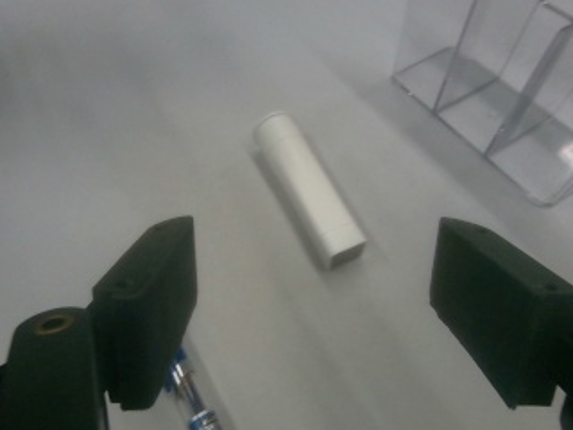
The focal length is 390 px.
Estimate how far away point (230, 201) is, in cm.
21.6
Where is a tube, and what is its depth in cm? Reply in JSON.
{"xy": [310, 190], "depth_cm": 19.2}
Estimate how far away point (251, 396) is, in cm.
16.5
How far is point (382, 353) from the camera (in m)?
0.17
